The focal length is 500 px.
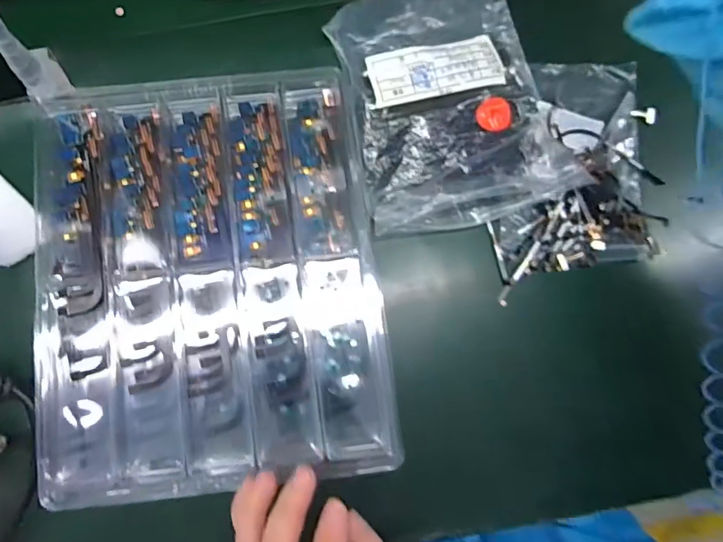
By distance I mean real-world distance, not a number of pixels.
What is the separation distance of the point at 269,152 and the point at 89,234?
0.444ft

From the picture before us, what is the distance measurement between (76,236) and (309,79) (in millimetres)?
197

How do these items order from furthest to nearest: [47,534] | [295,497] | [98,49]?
[47,534] → [98,49] → [295,497]

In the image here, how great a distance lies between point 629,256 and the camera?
1.263ft

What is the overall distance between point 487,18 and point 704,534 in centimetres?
122.9

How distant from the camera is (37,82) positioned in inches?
12.20

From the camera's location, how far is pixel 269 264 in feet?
1.066

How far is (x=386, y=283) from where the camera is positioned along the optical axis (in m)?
0.360

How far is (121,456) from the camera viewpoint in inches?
11.46

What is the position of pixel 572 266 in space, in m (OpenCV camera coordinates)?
(0.144, -0.004, 0.379)

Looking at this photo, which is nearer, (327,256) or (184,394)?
(184,394)

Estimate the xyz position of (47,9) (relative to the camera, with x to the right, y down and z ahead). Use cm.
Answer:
(-24.2, -20.3, 34.3)

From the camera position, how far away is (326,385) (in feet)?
1.054

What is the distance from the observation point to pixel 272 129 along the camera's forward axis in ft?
1.131

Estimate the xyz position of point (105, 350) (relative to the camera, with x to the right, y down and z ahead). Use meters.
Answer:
(-0.163, 0.051, 0.297)

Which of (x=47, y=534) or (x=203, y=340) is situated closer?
(x=203, y=340)

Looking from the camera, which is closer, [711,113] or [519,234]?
[711,113]

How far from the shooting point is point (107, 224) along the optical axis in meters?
0.311

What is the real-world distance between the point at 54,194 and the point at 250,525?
0.247 meters

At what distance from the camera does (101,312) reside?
0.300 meters

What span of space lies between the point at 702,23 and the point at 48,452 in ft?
1.387

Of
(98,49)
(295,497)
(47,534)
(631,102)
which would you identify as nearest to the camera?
(295,497)

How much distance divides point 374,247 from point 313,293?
5.9 centimetres
